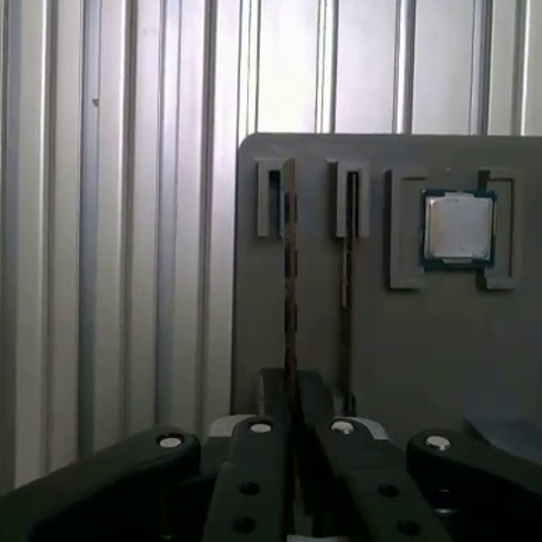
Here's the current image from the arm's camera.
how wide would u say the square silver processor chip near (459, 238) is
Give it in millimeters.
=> roughly 33 mm
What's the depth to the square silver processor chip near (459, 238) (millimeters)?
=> About 263 mm from the camera.
